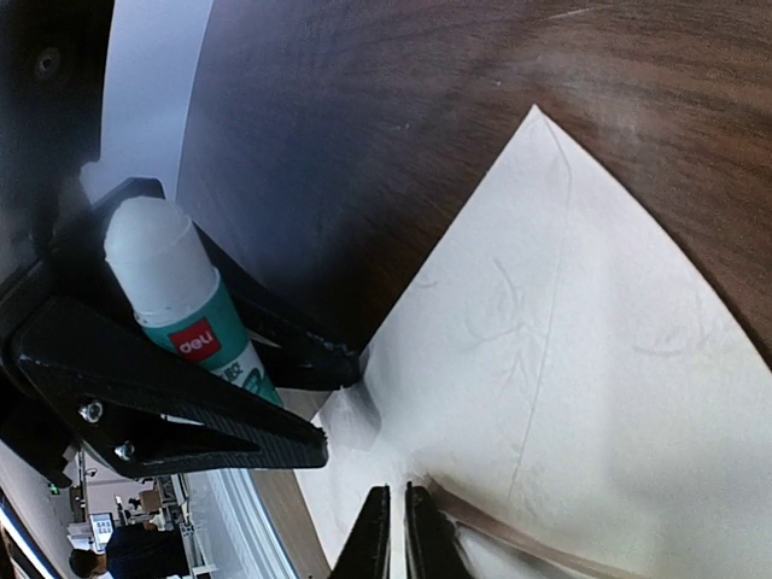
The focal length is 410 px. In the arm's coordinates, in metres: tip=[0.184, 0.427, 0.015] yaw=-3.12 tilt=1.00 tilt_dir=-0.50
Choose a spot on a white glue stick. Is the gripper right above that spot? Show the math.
White glue stick: at (167, 276)
Going straight down, the gripper lands at: (415, 499)
Error right in the image: about -0.012 m
Error up in the image: about 0.057 m
Image right, in the arm's axes = (cos(yaw), sin(yaw)) = (cos(-3.12), sin(-3.12)) = (-1.000, -0.022)
Image up, in the arm's axes = (-sin(yaw), cos(yaw)) = (0.022, -1.000)
Move = error right * image right + error up * image up = -0.012 * (-1.000, -0.022) + 0.057 * (0.022, -1.000) = (0.013, -0.057) m
Goal = tip + move = (0.184, 0.427) + (0.013, -0.057) = (0.197, 0.370) m
Length of the move = sqrt(0.013^2 + (-0.057)^2) = 0.058 m
Lined up (within 0.02 m)? 0.058 >= 0.02, so no
